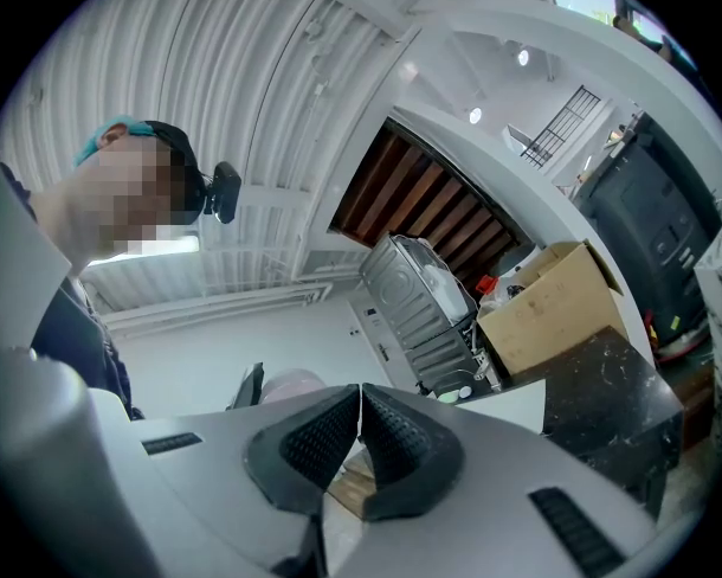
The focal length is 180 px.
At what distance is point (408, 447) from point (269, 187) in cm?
189.6

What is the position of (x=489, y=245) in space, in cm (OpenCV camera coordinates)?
(176.5, -60.6, 211.5)

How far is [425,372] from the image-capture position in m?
1.203

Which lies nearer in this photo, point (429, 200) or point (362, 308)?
point (429, 200)

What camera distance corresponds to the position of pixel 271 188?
1.403 meters

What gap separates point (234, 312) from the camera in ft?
6.848

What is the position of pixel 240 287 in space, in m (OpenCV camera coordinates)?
(-1.707, -0.034, 2.263)

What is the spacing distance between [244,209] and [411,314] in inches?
69.92

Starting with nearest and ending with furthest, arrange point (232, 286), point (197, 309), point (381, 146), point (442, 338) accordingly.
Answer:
point (442, 338), point (381, 146), point (197, 309), point (232, 286)

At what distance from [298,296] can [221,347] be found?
1292 millimetres

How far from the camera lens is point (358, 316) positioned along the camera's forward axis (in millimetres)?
3151

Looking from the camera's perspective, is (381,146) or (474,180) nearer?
(381,146)

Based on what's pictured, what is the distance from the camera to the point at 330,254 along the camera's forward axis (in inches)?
96.44

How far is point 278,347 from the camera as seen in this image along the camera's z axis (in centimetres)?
225.6

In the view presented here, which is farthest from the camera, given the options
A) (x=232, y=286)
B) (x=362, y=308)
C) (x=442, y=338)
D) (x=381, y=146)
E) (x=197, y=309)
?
(x=362, y=308)

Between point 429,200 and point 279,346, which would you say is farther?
point 279,346

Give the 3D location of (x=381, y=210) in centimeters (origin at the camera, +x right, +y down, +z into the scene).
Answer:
(22.3, -85.7, 184.6)

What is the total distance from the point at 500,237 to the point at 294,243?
8.774ft

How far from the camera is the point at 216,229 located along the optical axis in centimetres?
143.4

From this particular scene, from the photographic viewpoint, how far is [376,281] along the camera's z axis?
1463 mm

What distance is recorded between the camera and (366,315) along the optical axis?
127.28 inches

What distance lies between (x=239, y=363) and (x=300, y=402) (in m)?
2.531

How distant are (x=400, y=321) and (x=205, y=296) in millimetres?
2132
